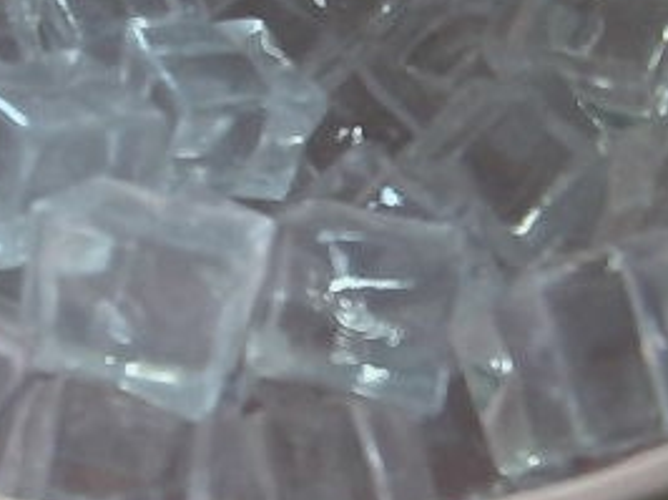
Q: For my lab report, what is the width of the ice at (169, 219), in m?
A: 0.027
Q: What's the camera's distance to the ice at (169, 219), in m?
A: 0.146
